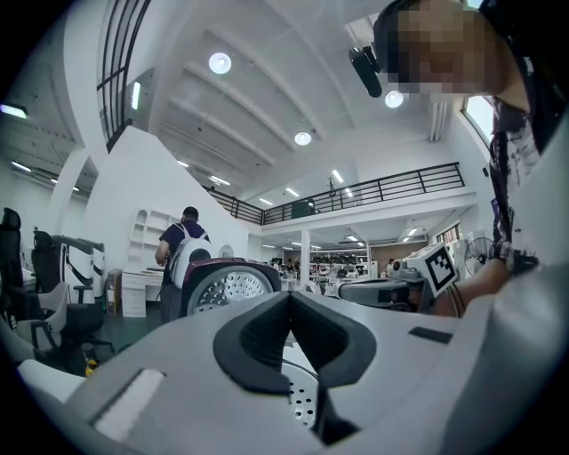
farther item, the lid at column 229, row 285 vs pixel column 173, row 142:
Pixel column 173, row 142.
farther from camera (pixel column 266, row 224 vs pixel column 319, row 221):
Pixel column 266, row 224.
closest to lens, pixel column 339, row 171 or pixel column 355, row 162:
Pixel column 355, row 162.
